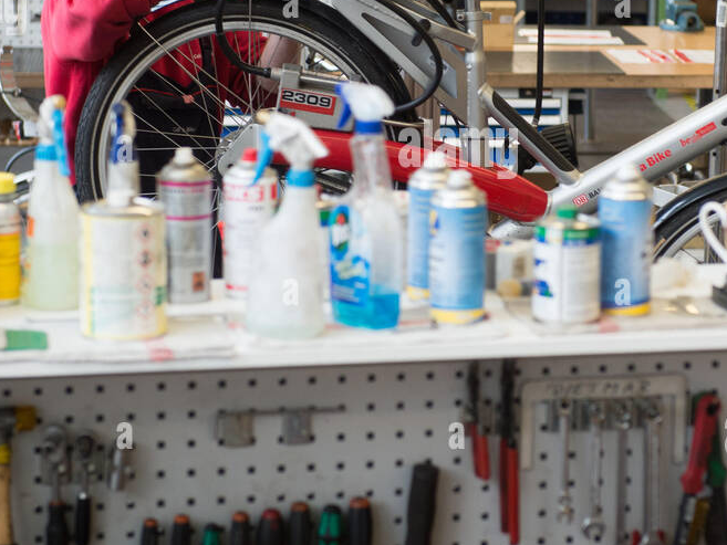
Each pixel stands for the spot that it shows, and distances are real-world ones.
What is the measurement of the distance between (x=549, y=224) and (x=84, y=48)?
49.0 inches

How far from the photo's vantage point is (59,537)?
194cm

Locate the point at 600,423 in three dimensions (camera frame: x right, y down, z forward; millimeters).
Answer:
(315, 202, 2008)

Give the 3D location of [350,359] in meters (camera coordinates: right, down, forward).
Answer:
(-0.02, 0.10, 1.79)

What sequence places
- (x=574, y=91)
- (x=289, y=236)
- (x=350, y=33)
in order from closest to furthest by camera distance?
(x=289, y=236) < (x=350, y=33) < (x=574, y=91)

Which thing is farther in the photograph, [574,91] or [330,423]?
[574,91]

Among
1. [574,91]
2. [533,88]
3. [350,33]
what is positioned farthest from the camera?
[574,91]

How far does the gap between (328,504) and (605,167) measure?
4.47ft

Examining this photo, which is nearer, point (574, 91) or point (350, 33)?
point (350, 33)

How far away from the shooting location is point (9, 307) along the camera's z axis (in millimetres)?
1943

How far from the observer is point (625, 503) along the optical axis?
2.06m

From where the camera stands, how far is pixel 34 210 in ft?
6.34

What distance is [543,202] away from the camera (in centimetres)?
307

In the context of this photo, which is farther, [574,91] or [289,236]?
[574,91]

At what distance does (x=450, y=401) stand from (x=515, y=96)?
3.32 metres

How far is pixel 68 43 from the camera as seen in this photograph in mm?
2792

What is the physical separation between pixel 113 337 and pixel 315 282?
245 mm

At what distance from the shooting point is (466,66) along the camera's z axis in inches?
118

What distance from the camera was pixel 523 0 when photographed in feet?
27.5

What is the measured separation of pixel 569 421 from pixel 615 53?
2.90 m

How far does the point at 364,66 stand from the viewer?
2.85 m

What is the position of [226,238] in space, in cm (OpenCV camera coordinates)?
(-18, -4, 196)

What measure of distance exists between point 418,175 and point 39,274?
0.49 meters
